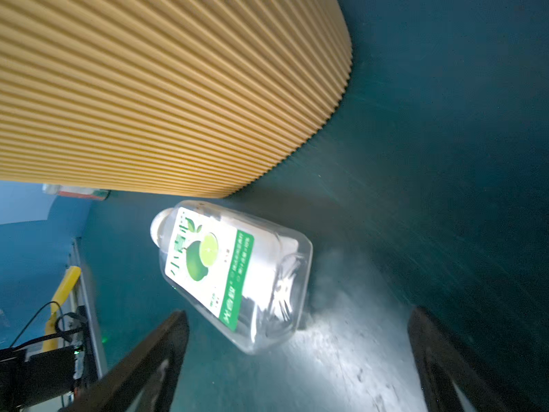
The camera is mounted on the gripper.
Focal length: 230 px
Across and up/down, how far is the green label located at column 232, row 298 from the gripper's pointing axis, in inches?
1.3 to the left and 1.1 down

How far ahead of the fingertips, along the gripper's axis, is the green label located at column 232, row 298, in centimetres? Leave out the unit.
3.5

